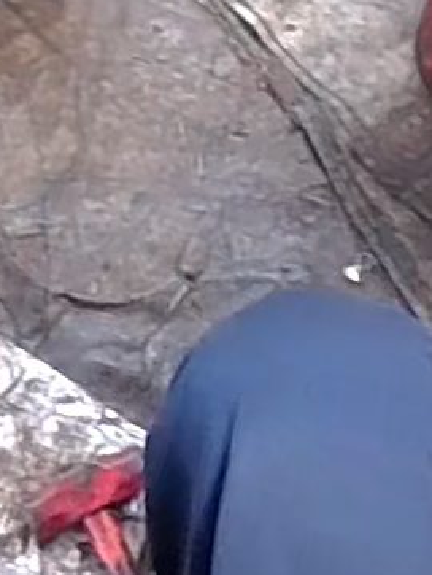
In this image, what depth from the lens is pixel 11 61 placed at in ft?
3.246

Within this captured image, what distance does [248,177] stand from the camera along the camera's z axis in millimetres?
943

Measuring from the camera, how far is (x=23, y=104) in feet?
3.180

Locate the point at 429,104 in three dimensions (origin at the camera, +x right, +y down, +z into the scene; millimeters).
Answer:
(220, -190, 983)

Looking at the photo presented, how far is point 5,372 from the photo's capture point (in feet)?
2.729

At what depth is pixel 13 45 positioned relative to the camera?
0.995 m

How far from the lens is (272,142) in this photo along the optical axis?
95.9cm

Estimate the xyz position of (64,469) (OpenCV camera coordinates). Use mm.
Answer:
(-131, 157, 810)

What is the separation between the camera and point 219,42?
1.012 metres

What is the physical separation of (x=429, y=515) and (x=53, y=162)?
2.202 feet

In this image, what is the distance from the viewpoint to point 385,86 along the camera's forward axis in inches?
38.80

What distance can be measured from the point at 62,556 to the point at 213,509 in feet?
1.524

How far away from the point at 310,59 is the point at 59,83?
0.881 feet

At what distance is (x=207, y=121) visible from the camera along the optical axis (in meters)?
0.972

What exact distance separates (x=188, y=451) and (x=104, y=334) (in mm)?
499

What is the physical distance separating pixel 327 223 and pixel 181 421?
56.4cm

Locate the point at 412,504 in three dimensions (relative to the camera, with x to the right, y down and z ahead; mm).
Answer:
(70, 78, 350)
